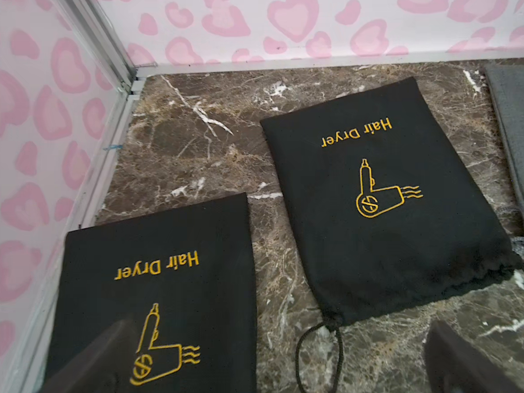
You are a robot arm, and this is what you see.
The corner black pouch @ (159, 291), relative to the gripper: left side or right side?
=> My answer: left.
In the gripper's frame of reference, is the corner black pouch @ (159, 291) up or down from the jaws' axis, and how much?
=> Move the gripper 0.162 m down.
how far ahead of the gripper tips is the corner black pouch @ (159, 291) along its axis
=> 0.160 m along the approach axis.
